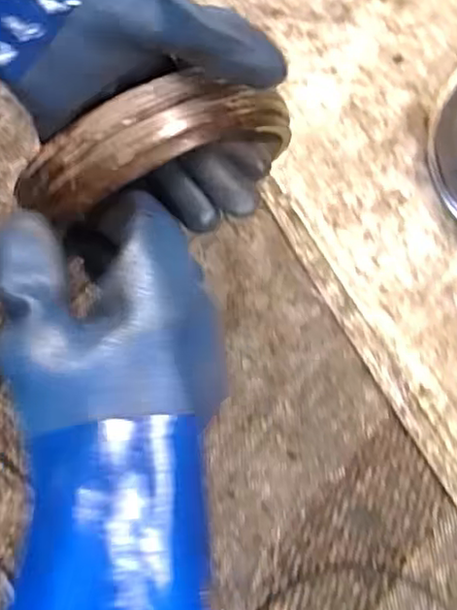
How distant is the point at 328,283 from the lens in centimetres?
50.8

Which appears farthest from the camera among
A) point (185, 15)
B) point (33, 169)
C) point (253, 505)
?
point (253, 505)

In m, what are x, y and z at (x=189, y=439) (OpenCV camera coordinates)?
(-0.014, 0.047, 0.243)

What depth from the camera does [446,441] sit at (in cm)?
50.2

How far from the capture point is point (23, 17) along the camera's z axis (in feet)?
0.839

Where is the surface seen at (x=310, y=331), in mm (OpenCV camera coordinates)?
(64, 18, 513)

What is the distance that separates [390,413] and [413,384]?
28mm

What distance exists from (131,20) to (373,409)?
13.98 inches

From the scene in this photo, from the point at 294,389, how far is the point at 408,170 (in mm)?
198

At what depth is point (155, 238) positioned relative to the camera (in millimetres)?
276

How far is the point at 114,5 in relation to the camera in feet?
0.825

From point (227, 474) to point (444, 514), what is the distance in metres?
0.162

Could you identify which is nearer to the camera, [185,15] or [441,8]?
[185,15]

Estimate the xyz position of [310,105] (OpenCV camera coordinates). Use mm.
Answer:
(68, -167, 521)

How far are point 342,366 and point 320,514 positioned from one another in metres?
0.109

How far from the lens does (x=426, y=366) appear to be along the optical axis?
1.668 ft

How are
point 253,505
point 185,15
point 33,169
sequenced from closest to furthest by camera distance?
1. point 185,15
2. point 33,169
3. point 253,505

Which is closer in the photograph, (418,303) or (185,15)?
(185,15)

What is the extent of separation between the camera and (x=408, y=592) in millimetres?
506

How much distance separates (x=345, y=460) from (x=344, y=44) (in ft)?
1.101

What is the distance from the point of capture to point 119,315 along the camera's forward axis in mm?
259

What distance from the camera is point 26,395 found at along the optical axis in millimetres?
253
